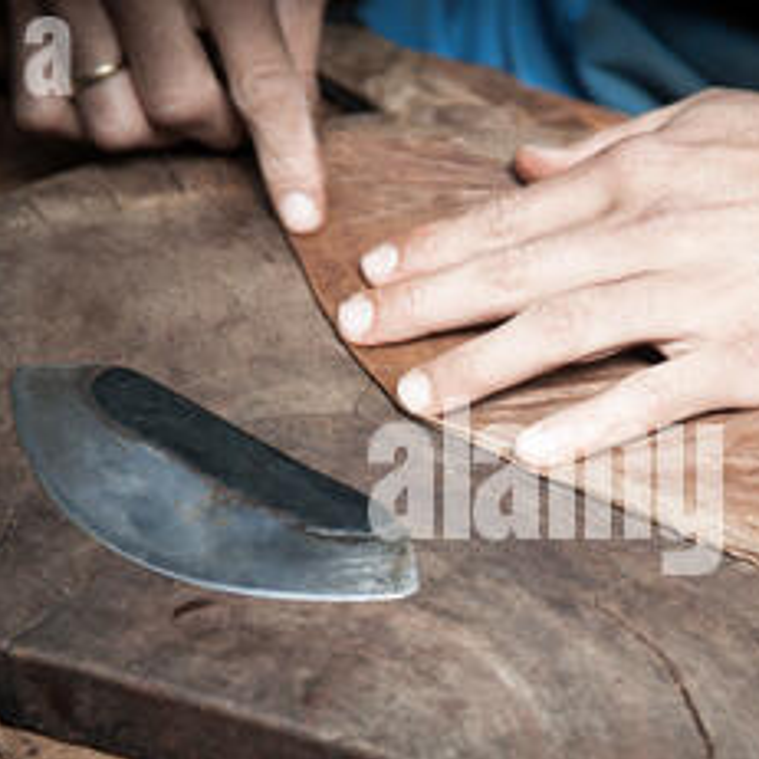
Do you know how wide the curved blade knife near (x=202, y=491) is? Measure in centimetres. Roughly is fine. Looks like 4 centimetres.
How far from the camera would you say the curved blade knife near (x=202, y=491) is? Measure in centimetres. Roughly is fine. 53 centimetres, roughly.
